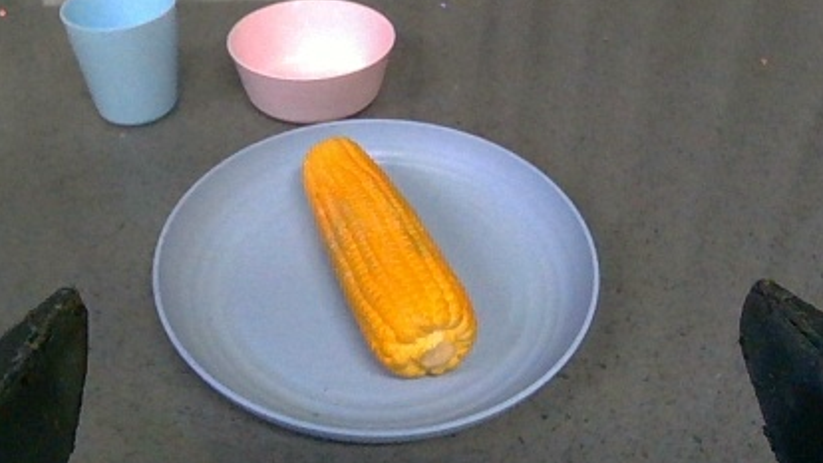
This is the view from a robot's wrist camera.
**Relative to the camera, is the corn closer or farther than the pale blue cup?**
closer

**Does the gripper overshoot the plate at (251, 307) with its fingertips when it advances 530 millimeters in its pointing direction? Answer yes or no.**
Yes.

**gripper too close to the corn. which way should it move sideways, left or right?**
left

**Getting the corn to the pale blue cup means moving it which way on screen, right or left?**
left

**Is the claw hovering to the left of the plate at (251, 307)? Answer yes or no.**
No.

